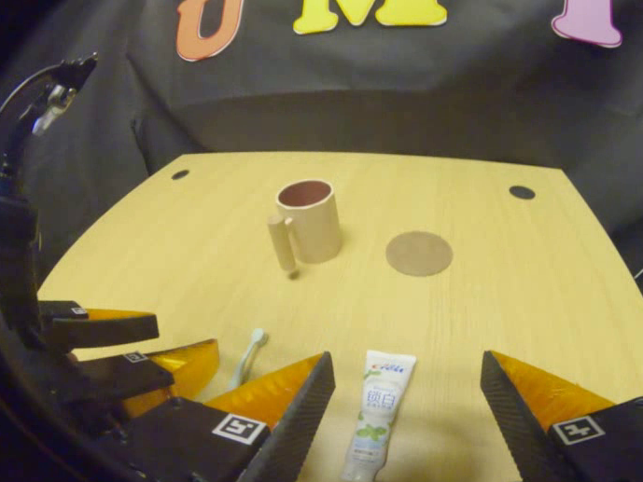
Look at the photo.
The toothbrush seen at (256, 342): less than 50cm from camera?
Yes.
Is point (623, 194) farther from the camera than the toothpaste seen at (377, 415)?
Yes.
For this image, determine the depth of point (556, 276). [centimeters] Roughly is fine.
Estimated at 31cm.
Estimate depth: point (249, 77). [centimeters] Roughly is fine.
It's roughly 64cm from the lens.
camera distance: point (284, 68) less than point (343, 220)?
No.
